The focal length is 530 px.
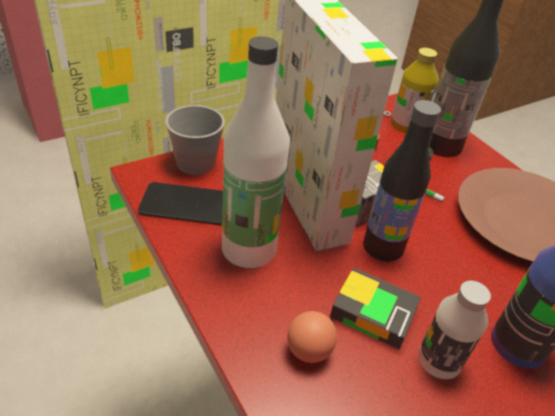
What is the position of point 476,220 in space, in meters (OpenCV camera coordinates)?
(0.299, 0.019, 0.795)

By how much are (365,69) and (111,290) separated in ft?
3.88

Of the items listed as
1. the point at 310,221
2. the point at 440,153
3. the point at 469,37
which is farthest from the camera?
the point at 440,153

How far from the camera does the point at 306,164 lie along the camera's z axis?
71.8cm

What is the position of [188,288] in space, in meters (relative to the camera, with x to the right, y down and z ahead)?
(-0.113, 0.102, 0.675)

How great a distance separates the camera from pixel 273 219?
2.180 feet

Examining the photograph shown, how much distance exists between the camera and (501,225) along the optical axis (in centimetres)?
80.7

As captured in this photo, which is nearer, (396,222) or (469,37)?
(396,222)

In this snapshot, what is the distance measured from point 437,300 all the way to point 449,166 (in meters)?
0.30

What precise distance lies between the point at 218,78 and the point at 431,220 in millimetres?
664

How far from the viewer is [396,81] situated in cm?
272.7

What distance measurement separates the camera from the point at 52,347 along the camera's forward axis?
57.04 inches

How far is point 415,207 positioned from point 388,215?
36 millimetres

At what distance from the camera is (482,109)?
246.9 centimetres

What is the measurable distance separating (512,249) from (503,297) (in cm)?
8.4

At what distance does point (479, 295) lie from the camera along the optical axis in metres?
0.54

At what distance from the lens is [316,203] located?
70.6cm

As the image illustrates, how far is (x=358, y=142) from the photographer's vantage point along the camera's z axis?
628 millimetres

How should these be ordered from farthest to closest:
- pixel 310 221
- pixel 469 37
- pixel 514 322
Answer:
pixel 469 37 > pixel 310 221 > pixel 514 322

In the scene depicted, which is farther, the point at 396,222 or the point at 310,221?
the point at 310,221

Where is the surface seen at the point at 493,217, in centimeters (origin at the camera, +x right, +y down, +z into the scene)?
(33.5, 1.4, 82.1)

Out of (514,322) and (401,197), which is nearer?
(514,322)

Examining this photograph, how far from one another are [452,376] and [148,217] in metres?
0.45
